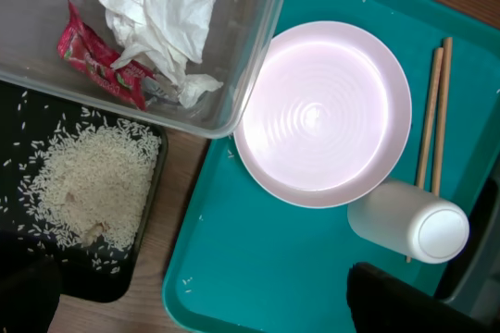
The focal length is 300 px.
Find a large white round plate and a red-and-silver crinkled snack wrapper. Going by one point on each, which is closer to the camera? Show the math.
Large white round plate: pixel (322, 129), depth ~ 32.1 cm
Red-and-silver crinkled snack wrapper: pixel (84, 50), depth ~ 24.9 cm
Compare the depths: 24.9 < 32.1
Closer: red-and-silver crinkled snack wrapper
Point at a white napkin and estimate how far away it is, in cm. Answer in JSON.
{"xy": [160, 28], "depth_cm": 24.8}
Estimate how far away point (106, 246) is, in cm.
32.1
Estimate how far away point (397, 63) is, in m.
0.305
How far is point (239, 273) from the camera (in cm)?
33.8
